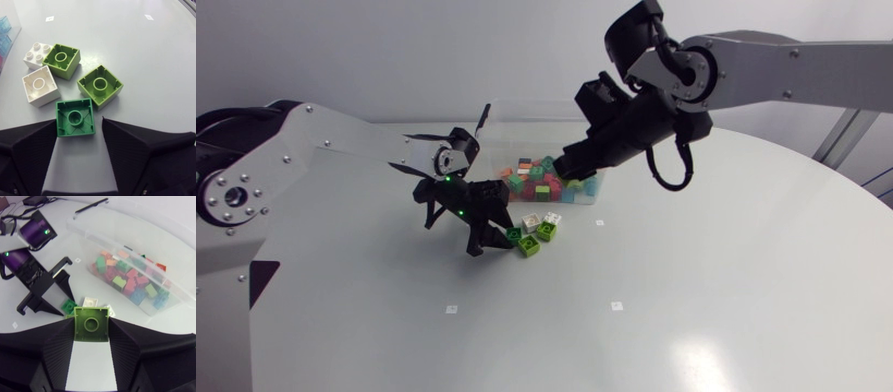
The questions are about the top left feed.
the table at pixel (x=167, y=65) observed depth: 0.15 m
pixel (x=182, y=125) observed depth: 0.12 m
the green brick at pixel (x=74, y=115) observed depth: 0.11 m
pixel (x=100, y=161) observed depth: 0.11 m
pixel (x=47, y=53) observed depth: 0.13 m
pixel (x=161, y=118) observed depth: 0.13 m
